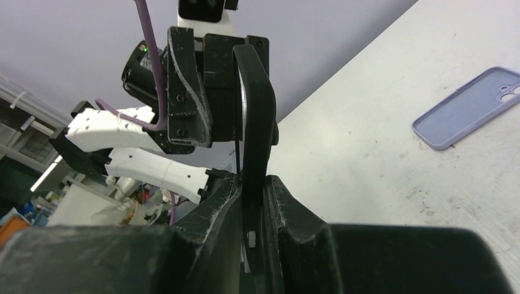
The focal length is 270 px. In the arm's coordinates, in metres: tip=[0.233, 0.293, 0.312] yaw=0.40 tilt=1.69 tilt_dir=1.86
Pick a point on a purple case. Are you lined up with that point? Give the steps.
Purple case: pixel (488, 95)
Where the gripper would land if lowered vertically: below the image
Error right in the image ≈ 0.200 m
Error up in the image ≈ 0.249 m
Image right, in the arm's axes = (cos(yaw), sin(yaw)) = (cos(0.40), sin(0.40)) = (0.921, 0.389)
Image up, in the arm's axes = (-sin(yaw), cos(yaw)) = (-0.389, 0.921)
Move = error right × image right + error up × image up = 0.200 × (0.921, 0.389) + 0.249 × (-0.389, 0.921) = (0.087, 0.307) m
New position = tip + move = (0.233, 0.293) + (0.087, 0.307) = (0.320, 0.600) m
Distance to move = √(0.087² + 0.307²) = 0.319 m
Lined up (within 0.02 m)? 0.319 ≥ 0.02, so no
